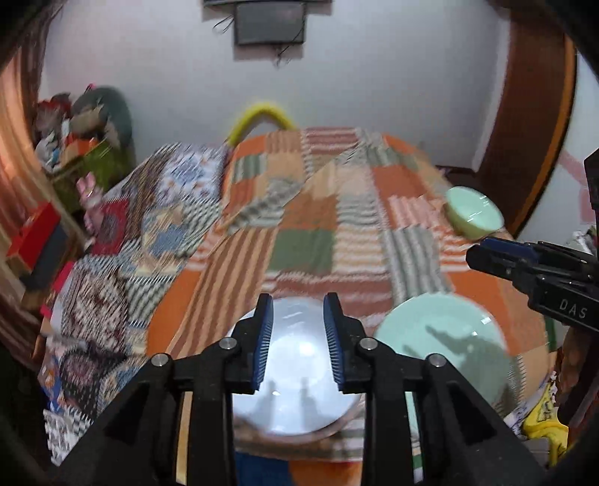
Say whether point (413, 65) is located less than 0.71 m from the camera that shot this. (yes/no) No
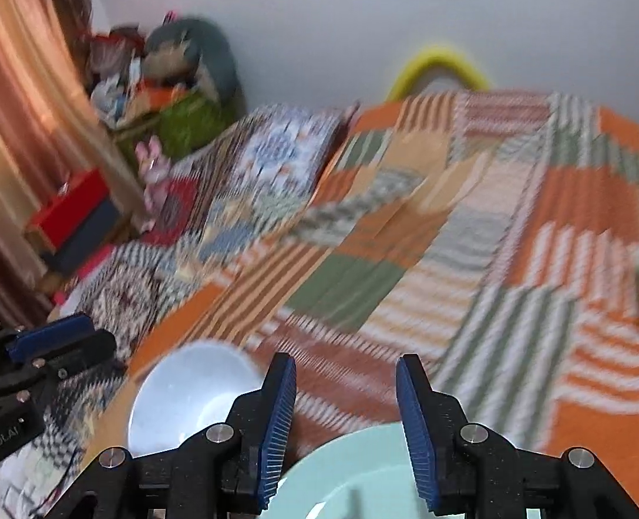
Say whether point (394, 182) is located less than 0.3 m from the camera that shot this. (yes/no) No
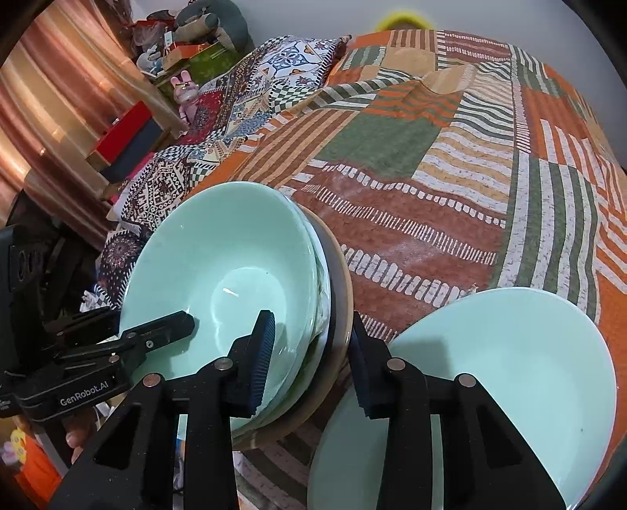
Say whether point (295, 91) is located less than 0.2 m from the camera that shot this. (yes/no) No
